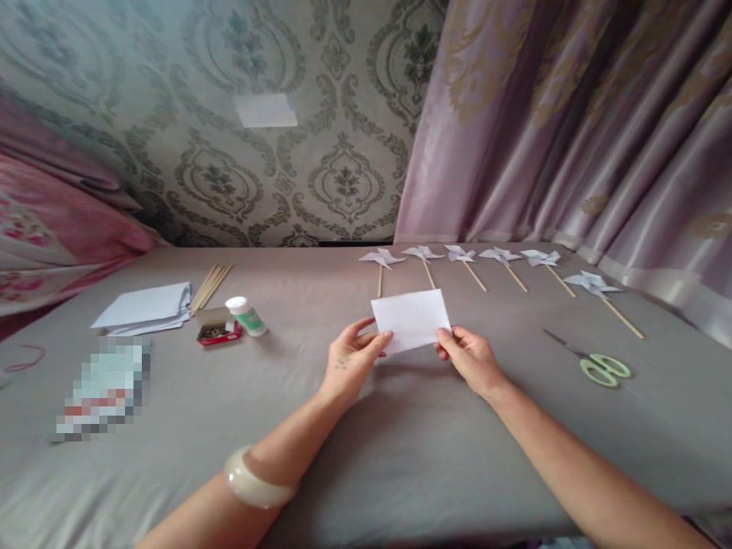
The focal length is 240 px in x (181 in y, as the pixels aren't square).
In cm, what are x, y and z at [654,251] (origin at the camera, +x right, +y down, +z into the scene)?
(65.6, -6.9, 49.5)

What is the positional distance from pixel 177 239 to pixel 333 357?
35.88 inches

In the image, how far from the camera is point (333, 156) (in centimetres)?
67.5

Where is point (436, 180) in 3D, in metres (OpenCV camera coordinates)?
(0.181, -0.315, 0.611)

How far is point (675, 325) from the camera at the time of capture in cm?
42.5

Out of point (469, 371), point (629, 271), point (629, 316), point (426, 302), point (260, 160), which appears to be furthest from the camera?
point (260, 160)

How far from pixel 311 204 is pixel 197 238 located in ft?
1.496

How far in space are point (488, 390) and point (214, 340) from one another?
0.425 m

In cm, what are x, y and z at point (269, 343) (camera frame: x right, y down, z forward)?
(-16.0, 15.5, 42.4)

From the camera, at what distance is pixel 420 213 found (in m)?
0.689

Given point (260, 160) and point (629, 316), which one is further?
point (260, 160)

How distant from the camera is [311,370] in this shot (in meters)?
0.367

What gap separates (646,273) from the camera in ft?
1.711

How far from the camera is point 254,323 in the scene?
424mm

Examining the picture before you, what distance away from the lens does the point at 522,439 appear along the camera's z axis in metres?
0.246

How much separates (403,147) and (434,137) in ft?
0.413

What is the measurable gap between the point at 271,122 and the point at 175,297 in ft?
1.851

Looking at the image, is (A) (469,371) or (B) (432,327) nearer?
(A) (469,371)

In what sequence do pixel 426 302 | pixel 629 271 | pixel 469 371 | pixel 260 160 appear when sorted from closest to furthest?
pixel 469 371 < pixel 426 302 < pixel 629 271 < pixel 260 160

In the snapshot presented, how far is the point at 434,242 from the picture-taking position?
76.1 centimetres

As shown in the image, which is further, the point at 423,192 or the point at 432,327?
the point at 423,192

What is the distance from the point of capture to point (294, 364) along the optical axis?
1.246 ft

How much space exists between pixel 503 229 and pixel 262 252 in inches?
28.90
